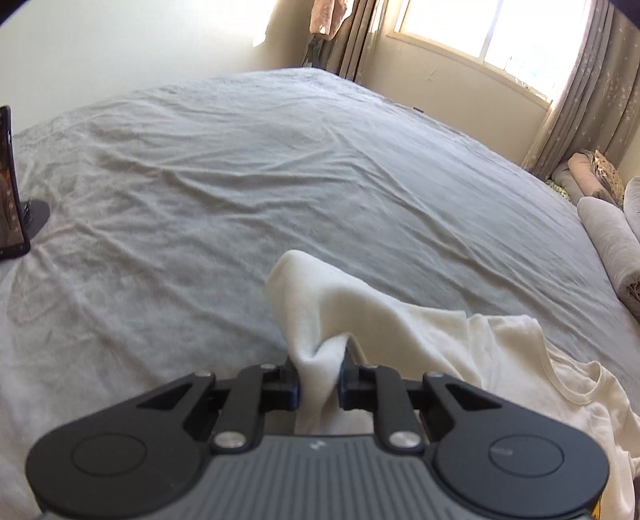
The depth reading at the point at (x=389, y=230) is 34.4 cm.
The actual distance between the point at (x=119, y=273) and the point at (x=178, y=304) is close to 6.6 cm.
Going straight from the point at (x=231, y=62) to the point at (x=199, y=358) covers 197.9 cm.
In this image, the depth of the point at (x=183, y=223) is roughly 27.0 cm.
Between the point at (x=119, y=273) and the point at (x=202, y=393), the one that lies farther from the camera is the point at (x=119, y=273).
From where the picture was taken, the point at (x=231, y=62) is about 145.3 cm away.
